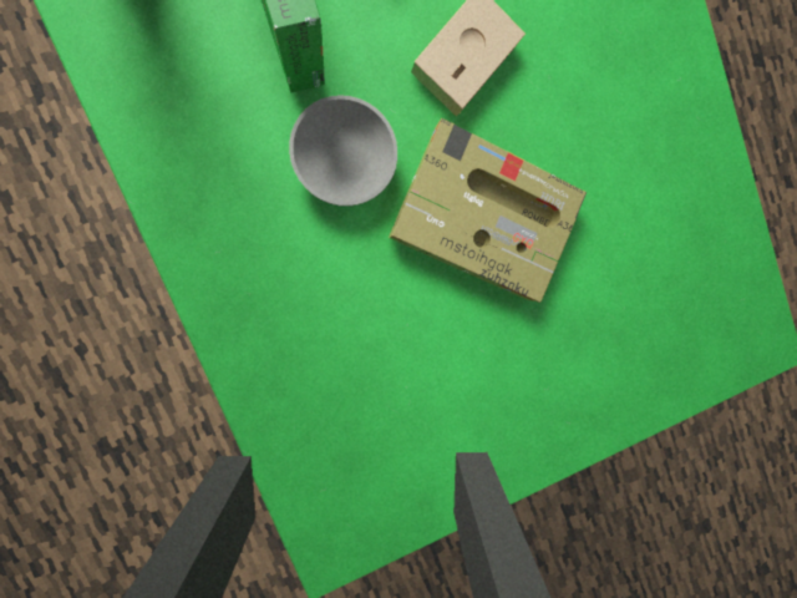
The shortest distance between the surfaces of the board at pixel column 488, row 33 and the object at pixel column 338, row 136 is 5.6 cm.
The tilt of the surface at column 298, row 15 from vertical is 89 deg.
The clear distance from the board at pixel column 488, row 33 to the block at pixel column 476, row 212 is 1.9 cm.
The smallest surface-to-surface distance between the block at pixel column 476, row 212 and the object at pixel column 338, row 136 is 2.0 cm.
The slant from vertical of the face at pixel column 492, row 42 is 89 deg.
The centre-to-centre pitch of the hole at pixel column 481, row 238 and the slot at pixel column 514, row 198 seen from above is 4.8 cm.
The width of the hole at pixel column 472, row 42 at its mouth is 2.5 cm.
